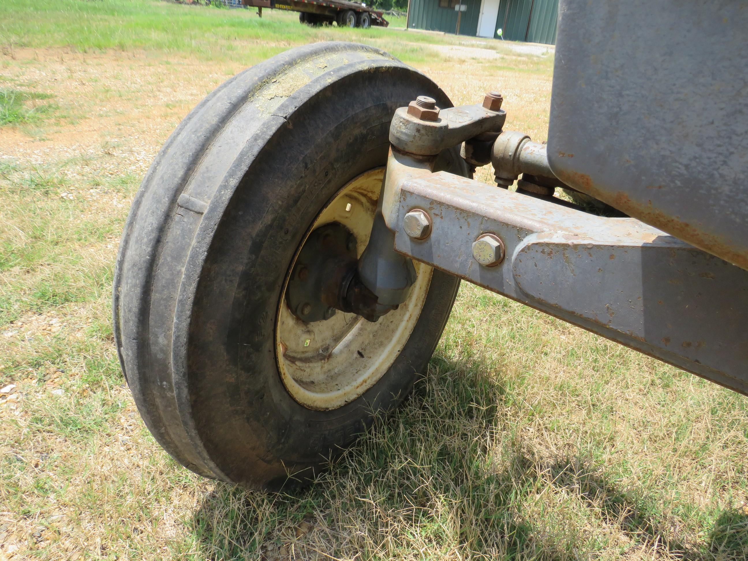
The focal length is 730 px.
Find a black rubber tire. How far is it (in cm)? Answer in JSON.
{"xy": [245, 258], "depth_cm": 123.6}
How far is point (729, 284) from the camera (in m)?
0.956
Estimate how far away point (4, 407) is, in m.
1.765
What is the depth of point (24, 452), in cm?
163.2
